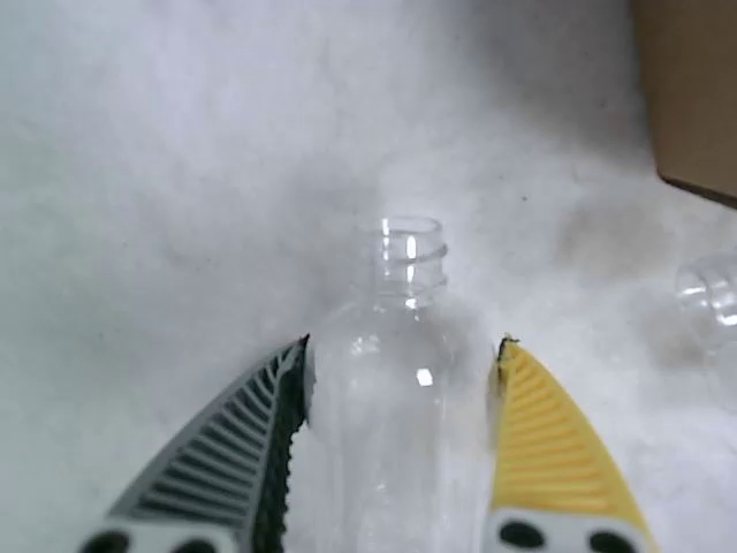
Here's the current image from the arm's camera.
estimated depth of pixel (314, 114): 12.0 centimetres
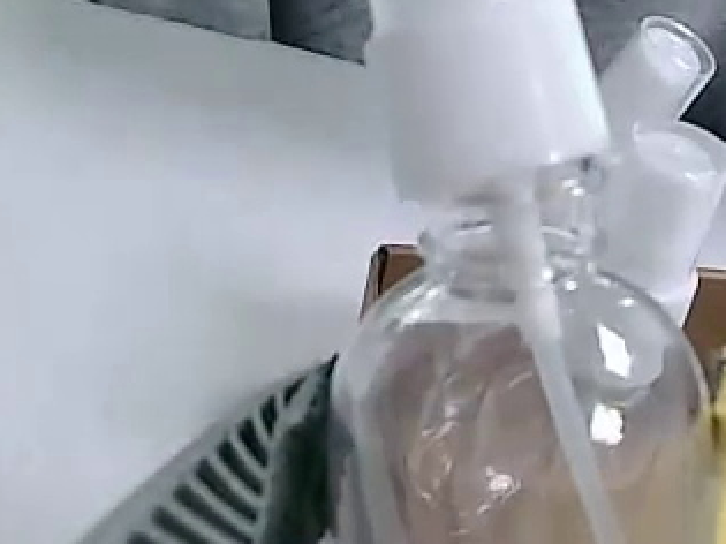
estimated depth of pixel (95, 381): 32.7 centimetres
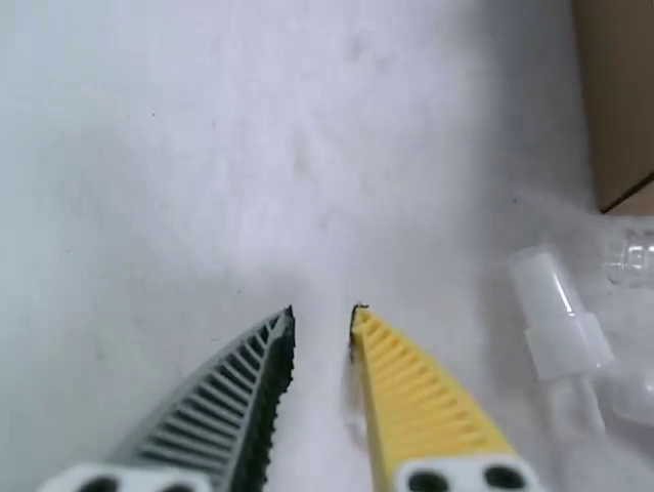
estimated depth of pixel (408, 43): 19.6 centimetres
